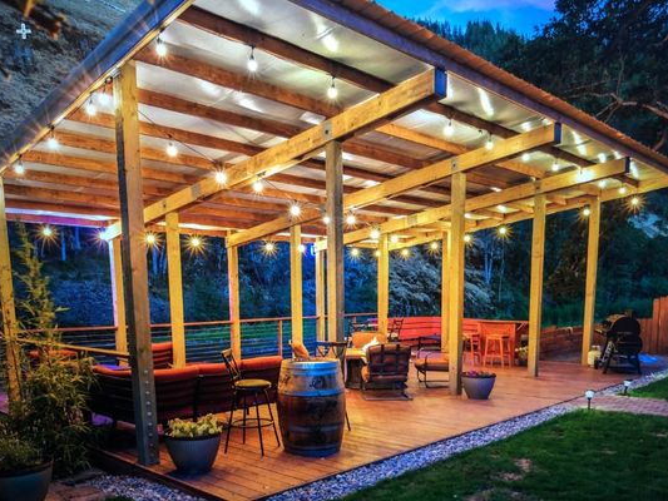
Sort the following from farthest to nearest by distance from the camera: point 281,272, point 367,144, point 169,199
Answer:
point 281,272 → point 169,199 → point 367,144

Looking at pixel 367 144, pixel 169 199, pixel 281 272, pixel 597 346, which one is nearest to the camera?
pixel 367 144

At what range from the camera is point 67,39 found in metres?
25.3

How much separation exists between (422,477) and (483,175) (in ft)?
19.0

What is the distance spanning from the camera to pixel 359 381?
6894 mm

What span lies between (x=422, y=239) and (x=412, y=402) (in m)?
7.12

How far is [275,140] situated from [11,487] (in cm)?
432

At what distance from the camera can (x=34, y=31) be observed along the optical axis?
2453 centimetres

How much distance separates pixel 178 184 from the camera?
776 cm

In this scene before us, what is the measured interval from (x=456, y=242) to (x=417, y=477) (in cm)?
355

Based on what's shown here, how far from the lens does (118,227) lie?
9304 mm

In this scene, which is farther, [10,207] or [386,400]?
[10,207]

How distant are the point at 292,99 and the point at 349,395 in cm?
395

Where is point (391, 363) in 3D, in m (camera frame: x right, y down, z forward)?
(0.76, 1.50, 6.25)

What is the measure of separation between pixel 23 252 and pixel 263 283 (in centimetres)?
1660

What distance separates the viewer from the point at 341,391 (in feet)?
13.6

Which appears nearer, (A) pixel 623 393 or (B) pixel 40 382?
(B) pixel 40 382

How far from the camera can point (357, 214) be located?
10644 millimetres

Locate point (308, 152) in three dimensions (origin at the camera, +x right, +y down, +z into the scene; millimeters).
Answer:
(-283, -1124, 5447)

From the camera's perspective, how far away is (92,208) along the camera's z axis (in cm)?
879

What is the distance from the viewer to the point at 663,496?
309 centimetres

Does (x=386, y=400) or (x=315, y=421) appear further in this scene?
(x=386, y=400)

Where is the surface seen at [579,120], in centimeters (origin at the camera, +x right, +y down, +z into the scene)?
(301, -159, 573)
